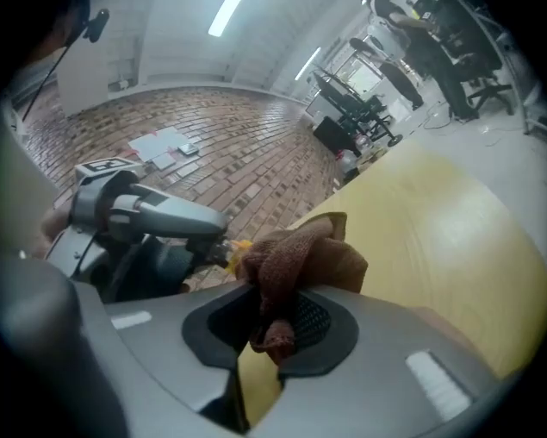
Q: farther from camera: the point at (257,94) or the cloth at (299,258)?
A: The point at (257,94).
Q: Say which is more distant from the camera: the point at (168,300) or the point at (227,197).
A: The point at (227,197).
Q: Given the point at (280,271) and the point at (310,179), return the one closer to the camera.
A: The point at (280,271).
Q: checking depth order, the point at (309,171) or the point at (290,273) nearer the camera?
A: The point at (290,273).
